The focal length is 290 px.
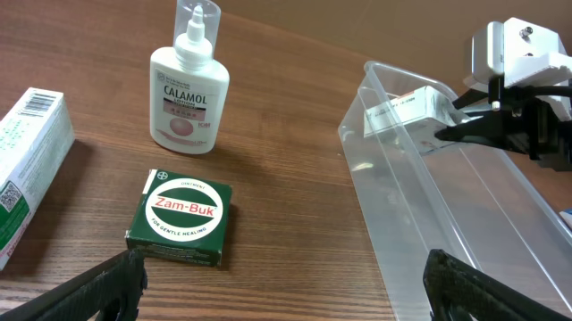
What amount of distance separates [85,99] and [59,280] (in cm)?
18.5

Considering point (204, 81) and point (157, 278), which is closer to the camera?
point (157, 278)

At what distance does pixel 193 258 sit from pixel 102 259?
0.061 m

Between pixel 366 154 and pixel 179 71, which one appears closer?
pixel 179 71

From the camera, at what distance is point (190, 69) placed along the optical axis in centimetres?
22.0

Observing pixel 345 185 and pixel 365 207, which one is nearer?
pixel 365 207

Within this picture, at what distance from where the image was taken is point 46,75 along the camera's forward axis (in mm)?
295

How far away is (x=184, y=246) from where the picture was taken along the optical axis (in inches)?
7.90

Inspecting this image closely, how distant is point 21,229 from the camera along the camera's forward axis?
191 millimetres

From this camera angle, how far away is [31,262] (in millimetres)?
186

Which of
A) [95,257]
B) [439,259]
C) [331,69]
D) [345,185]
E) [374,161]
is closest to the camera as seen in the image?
[439,259]

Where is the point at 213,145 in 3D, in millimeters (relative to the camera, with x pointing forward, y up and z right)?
(295, 16, -75)

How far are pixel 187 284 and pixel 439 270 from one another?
17.8cm

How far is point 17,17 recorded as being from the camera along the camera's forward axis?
34.0cm

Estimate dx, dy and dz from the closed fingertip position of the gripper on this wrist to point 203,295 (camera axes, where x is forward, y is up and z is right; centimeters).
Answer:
(11.2, -6.3, -5.9)

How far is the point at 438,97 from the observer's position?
285 mm

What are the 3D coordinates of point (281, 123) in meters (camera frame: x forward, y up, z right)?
(0.371, 0.048, -0.007)

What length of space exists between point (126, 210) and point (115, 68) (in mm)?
198

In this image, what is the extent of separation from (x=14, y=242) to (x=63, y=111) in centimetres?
10.1

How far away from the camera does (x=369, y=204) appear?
0.997ft

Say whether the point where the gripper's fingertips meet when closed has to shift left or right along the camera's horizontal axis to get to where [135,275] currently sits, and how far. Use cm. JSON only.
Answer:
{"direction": "left", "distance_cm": 4.6}

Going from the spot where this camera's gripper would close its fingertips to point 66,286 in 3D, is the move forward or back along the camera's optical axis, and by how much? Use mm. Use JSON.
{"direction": "back", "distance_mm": 28}

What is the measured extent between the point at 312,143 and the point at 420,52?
44.4cm

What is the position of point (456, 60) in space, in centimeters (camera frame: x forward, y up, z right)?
(66.5, 23.4, 39.2)

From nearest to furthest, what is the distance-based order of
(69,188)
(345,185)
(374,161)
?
(69,188)
(374,161)
(345,185)

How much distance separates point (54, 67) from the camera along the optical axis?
1.004ft

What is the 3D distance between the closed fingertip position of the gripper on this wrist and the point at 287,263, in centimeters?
15.9
